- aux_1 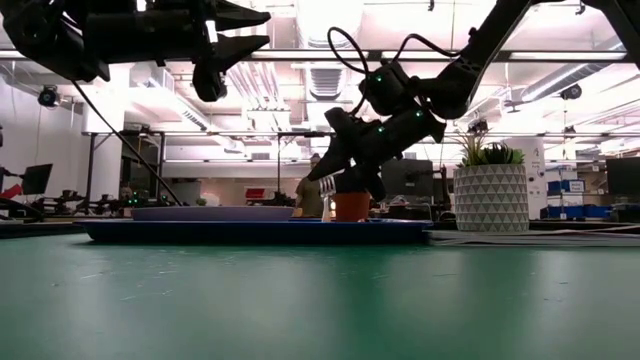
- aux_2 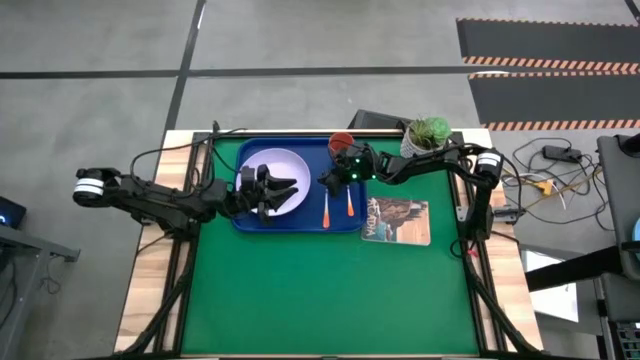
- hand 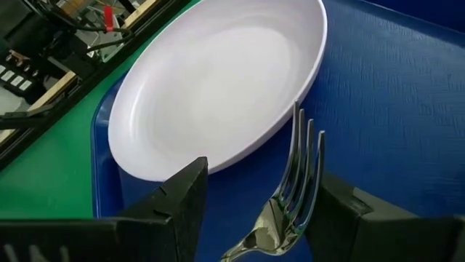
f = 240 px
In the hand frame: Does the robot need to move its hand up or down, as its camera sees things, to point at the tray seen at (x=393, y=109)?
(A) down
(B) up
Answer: (B)
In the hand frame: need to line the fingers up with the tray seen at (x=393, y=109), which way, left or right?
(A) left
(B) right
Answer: (B)
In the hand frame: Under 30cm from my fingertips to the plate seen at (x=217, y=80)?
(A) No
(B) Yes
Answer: (B)
